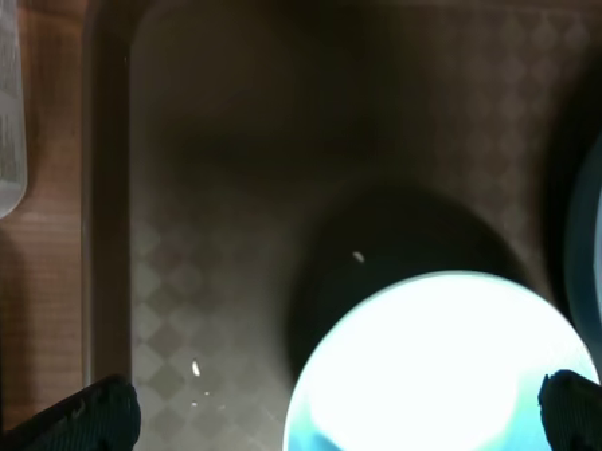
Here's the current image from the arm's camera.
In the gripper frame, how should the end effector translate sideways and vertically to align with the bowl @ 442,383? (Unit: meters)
0.049 m right, 0.074 m down

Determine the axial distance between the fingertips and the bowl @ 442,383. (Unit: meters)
About 0.081 m

